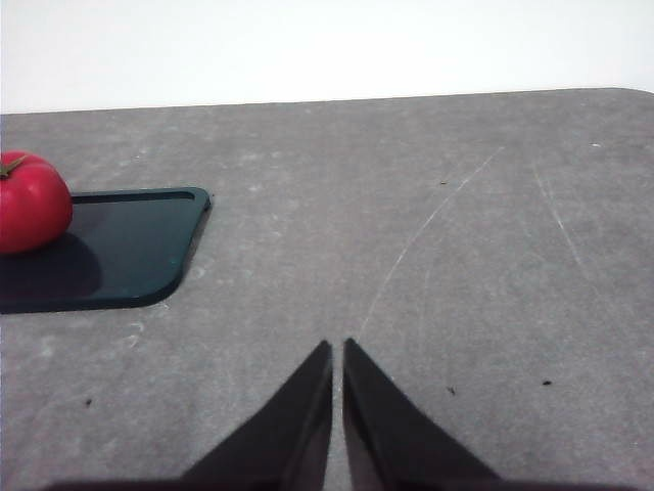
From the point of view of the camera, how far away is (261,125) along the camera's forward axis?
602mm

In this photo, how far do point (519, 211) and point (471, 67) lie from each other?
0.343 metres

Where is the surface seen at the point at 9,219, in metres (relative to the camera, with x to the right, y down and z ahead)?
(-0.230, -0.017, 0.327)

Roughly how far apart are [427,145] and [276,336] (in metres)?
0.330

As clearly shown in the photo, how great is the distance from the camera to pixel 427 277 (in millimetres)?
330

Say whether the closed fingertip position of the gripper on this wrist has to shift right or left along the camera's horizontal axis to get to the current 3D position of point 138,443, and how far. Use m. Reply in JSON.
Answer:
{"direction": "left", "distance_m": 0.098}

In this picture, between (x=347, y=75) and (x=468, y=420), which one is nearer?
(x=468, y=420)

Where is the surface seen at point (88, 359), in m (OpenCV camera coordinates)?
(-0.147, 0.069, 0.276)

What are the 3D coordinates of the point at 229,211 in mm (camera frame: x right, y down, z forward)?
(-96, -30, 419)

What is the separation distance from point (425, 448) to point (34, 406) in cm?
25.5

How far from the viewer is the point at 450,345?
10.88 inches

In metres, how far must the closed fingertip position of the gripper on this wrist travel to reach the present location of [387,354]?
0.156

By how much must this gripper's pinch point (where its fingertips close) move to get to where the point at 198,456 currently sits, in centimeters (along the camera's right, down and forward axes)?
(-6.7, 7.3, 10.0)

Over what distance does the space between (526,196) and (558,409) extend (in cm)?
23.4

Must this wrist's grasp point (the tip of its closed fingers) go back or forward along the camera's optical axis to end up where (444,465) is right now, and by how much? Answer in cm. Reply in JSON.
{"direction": "back", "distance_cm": 5.5}

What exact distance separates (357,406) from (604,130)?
1.910 feet

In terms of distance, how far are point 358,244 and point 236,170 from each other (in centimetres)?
19.0

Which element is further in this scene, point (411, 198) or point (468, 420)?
point (411, 198)

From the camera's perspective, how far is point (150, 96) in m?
0.661

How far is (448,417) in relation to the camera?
235 millimetres

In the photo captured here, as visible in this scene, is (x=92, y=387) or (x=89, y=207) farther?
(x=89, y=207)

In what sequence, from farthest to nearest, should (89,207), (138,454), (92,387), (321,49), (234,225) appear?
(321,49) → (89,207) → (234,225) → (92,387) → (138,454)

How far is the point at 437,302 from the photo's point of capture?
0.309m

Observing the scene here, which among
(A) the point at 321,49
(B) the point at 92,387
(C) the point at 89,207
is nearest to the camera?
(B) the point at 92,387

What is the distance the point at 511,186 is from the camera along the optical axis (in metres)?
0.442

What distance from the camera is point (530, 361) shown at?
264 millimetres

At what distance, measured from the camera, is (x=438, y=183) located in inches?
17.75
